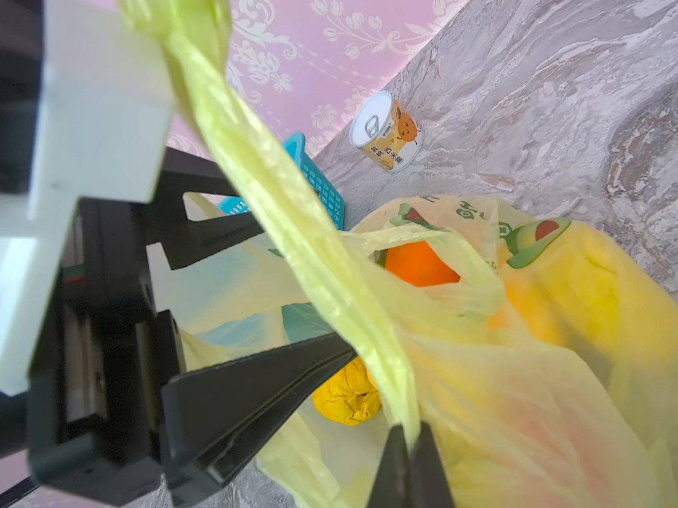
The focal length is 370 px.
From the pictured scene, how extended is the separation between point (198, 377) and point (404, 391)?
0.066 metres

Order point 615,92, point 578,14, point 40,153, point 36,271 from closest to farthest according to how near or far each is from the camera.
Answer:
point 40,153, point 36,271, point 615,92, point 578,14

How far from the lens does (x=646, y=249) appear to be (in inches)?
8.49

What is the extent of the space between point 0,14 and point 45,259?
0.046 metres

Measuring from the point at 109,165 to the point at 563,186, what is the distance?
0.305 meters

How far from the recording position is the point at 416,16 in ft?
1.743

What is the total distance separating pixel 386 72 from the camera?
1.964 feet

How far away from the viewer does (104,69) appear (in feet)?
0.244

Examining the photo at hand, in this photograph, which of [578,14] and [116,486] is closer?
[116,486]

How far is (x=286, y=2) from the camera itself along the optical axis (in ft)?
1.736

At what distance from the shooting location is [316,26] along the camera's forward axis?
1.811 feet

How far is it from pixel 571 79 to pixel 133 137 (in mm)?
366

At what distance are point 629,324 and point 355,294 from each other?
0.175 meters

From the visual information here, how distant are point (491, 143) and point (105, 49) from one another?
353 mm

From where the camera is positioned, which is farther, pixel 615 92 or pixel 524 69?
pixel 524 69

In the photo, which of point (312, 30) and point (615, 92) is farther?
point (312, 30)

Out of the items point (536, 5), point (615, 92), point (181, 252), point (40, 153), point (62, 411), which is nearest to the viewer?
point (40, 153)

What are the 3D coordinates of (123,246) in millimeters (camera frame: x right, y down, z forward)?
(-72, -3, 144)

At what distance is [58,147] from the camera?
0.077m

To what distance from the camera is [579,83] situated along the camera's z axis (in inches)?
11.74

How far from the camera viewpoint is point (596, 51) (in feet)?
0.964

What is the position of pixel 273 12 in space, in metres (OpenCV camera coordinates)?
(-0.089, -0.325, 0.541)

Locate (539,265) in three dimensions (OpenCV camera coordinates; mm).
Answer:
(126, 7, 215)
